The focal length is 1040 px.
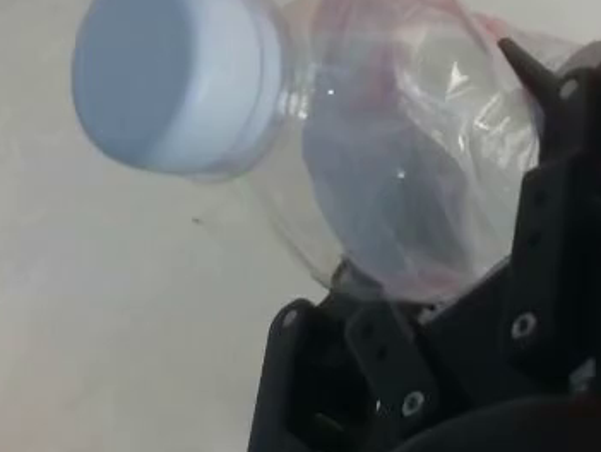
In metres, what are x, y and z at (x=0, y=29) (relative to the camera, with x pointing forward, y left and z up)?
(0.379, 0.106, 0.069)

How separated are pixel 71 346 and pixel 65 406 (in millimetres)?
54

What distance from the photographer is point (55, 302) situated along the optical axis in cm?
50.7

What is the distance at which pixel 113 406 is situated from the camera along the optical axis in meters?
0.602

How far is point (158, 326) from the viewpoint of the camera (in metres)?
0.560

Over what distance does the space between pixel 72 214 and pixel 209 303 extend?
0.122 m

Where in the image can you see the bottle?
(392, 180)

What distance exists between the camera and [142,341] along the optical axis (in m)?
0.565

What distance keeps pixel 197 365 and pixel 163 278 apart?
9.6 centimetres

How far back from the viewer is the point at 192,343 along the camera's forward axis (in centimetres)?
58.8

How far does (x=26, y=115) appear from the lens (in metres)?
0.413

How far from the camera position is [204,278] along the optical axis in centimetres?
54.7

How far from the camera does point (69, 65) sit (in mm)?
404

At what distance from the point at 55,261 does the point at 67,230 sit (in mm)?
20

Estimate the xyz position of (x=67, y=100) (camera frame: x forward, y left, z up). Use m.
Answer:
(0.416, 0.091, 0.049)
